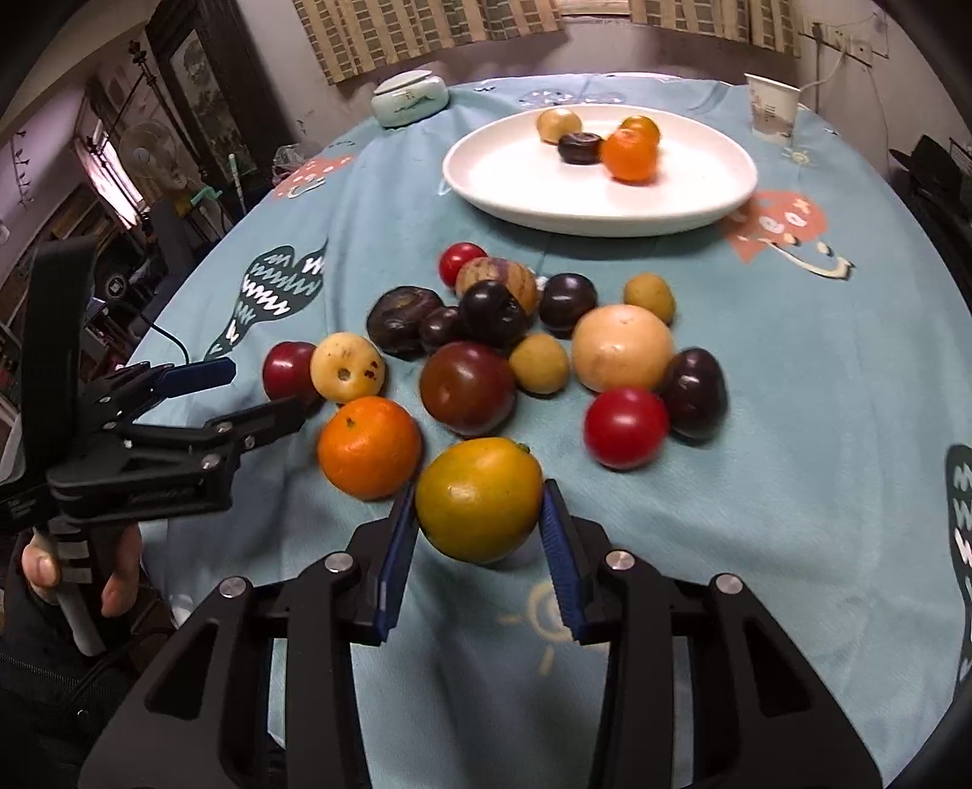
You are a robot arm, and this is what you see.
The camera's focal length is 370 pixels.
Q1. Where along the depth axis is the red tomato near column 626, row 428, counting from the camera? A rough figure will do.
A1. ~5in

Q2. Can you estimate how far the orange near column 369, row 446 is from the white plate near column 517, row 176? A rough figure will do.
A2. ~10in

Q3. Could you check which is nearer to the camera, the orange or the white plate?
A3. the orange

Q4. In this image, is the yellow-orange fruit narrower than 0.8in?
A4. no

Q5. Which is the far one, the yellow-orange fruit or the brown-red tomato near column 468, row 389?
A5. the brown-red tomato

